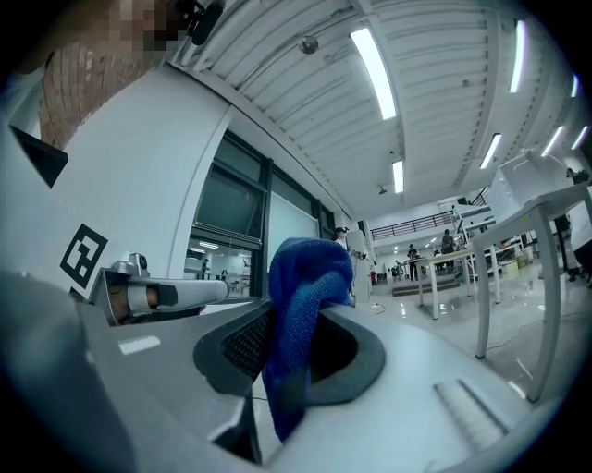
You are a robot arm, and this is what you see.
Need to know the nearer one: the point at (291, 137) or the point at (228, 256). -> The point at (228, 256).
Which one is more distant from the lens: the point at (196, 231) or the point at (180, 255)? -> The point at (196, 231).
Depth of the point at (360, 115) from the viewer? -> Approx. 1.60 m.
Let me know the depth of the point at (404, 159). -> Approx. 2.14 m.
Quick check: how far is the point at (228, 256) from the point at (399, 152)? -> Approx. 3.39 m.
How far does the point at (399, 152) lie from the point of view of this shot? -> Approx. 2.15 m.
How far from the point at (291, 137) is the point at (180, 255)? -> Approx. 2.25 m.
